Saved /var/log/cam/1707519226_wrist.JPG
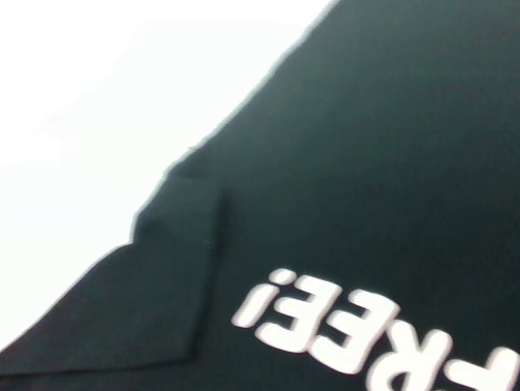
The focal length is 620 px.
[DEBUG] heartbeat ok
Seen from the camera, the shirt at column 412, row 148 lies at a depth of 18.0 inches.
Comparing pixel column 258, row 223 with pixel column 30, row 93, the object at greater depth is pixel column 30, row 93.
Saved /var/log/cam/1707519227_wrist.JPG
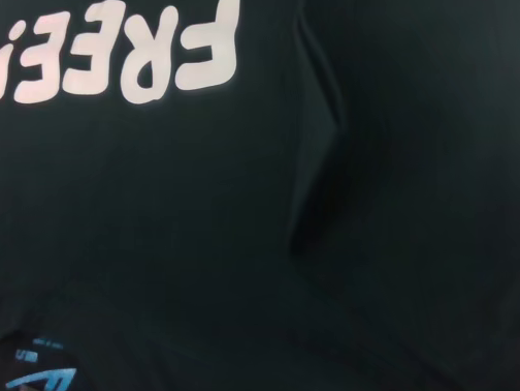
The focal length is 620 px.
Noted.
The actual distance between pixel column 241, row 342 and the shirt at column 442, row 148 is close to 4.2 inches.
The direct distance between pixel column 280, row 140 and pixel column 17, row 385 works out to 6.6 inches.
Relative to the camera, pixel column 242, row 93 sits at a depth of 11.0 inches.
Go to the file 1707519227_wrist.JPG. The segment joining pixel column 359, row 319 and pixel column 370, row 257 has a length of 0.9 inches.
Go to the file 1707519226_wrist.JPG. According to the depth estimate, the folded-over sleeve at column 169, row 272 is 18.1 inches from the camera.
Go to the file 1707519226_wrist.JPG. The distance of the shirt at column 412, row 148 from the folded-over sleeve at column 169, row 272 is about 7.9 inches.
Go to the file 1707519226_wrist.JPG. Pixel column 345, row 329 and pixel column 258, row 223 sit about 5.1 inches from each other.
